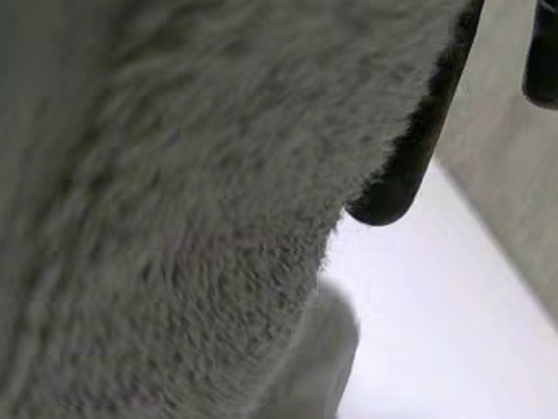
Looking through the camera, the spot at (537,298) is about 63.0 cm away.
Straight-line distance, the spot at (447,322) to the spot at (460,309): 3.1 cm.
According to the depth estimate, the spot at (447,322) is 50.3 cm from the camera.
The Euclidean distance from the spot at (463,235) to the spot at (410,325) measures 19.5 cm.
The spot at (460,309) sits 52.8 cm from the camera.
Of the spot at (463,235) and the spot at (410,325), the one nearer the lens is the spot at (410,325).
